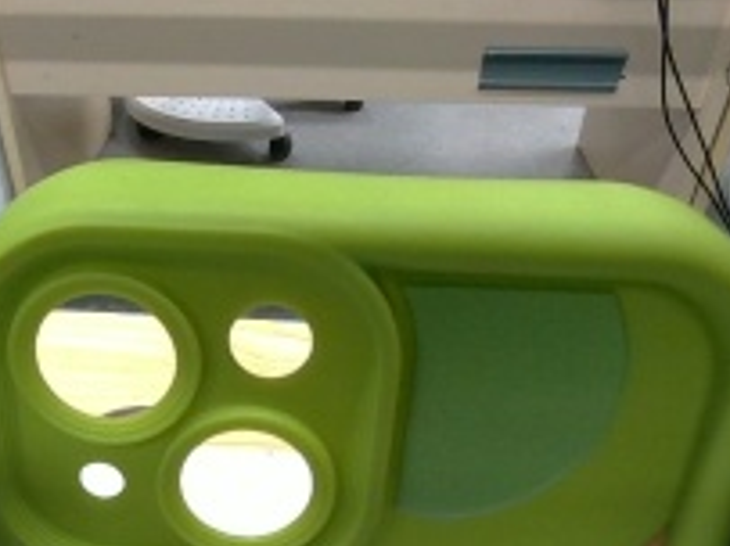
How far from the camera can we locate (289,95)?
1296mm

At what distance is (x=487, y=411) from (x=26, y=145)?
1.456 m

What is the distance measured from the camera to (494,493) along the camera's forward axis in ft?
0.233

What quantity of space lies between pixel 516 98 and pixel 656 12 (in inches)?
8.77

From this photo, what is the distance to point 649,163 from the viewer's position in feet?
5.019

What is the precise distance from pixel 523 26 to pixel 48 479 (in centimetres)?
125.8

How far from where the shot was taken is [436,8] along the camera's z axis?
1217 mm

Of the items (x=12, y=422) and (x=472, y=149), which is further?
(x=472, y=149)

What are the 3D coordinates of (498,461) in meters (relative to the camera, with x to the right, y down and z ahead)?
(0.011, 0.017, 0.070)

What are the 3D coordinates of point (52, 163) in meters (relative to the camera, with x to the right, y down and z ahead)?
(-0.625, -0.220, 1.508)

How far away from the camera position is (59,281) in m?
0.060

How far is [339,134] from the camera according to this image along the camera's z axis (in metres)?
1.973

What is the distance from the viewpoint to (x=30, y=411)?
65 millimetres

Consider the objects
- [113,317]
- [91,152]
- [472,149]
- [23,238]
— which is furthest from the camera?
[472,149]

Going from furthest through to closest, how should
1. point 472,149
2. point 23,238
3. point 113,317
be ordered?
1. point 472,149
2. point 113,317
3. point 23,238

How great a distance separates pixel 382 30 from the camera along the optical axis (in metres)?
1.236

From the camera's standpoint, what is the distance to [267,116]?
5.840 feet

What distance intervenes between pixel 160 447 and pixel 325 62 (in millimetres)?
1248

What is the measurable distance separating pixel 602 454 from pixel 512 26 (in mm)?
1242

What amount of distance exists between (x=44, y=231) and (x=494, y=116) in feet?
6.933

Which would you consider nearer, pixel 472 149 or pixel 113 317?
pixel 113 317

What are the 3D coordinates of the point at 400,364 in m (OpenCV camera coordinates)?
(0.003, 0.007, 0.063)

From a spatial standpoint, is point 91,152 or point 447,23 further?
point 91,152
